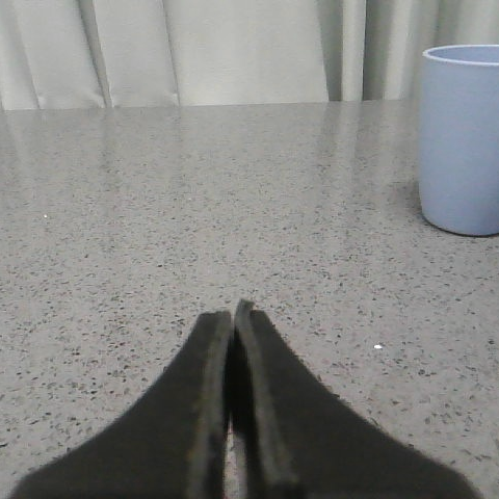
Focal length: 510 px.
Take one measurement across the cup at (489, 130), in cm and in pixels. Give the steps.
Actual size ~ 12.0 cm
Endpoints: (485, 235), (493, 44)
Apparent size = sqrt((493 - 485)**2 + (235 - 44)**2) = 191 px
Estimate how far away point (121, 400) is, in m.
0.203
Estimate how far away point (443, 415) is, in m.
0.192
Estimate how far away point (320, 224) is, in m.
0.342
